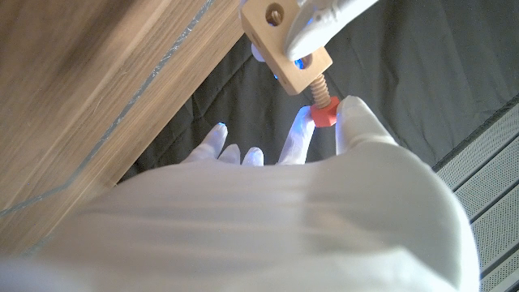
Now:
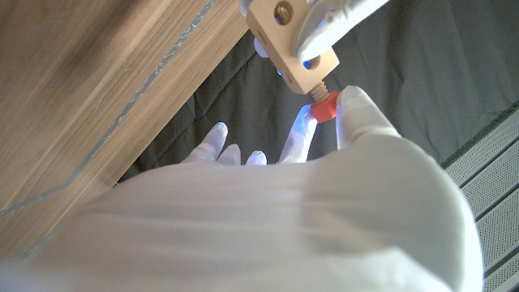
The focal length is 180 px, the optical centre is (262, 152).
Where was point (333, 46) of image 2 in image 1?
[326, 47]
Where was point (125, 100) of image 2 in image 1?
[123, 102]
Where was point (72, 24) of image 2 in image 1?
[71, 31]
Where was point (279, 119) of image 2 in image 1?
[276, 120]
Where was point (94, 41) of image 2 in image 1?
[92, 46]
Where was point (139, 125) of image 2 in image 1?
[137, 126]
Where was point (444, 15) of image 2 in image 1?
[438, 16]
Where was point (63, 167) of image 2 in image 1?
[63, 168]
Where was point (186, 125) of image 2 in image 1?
[185, 126]
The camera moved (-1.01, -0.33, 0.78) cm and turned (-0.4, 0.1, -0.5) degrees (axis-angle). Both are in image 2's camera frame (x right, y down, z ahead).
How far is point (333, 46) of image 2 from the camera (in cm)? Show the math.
Match in image 1: (326, 47)
Lens distortion: small, but non-square pixels can throw off triangulation
Estimated depth ≈ 56.3 cm
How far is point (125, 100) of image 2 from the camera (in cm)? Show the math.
Match in image 1: (123, 102)
Lens distortion: small
Corrected for the turn = (123, 102) rotated by (0.4, -0.1, 0.5) degrees = (123, 99)
Disparity in x = 123 - 125 = -2 px, too small to triangulate
Estimated depth ≈ 28.1 cm
